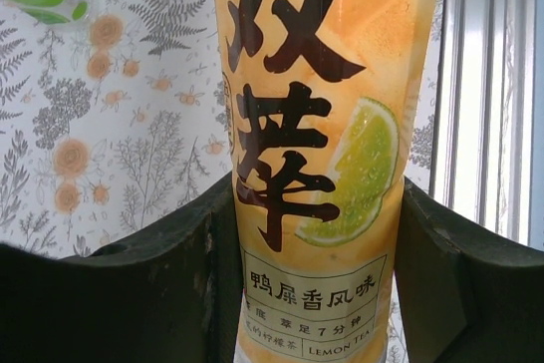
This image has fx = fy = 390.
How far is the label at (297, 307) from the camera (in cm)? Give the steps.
True size: about 4.1 cm
Edges: (244, 305), (376, 310)
Size in the image = sqrt((376 - 244)^2 + (310 - 305)^2) = 132 px
Distance from the camera = focal length * true size / size in the image = 390 * 4.1 / 132 = 12.1 cm
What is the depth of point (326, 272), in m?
0.105
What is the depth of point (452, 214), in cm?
9.7
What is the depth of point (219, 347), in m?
0.103
